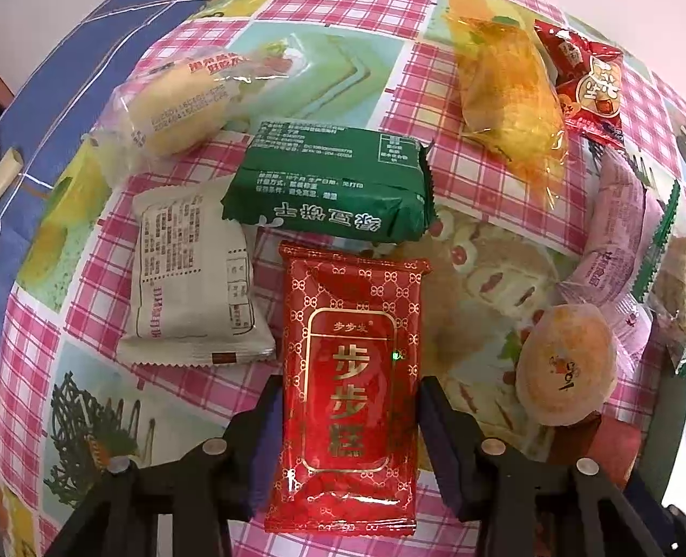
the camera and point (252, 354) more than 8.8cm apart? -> yes
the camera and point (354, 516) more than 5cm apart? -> yes
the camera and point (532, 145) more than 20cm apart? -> no
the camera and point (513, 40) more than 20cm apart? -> no
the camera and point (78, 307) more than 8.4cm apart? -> yes
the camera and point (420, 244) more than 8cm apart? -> yes
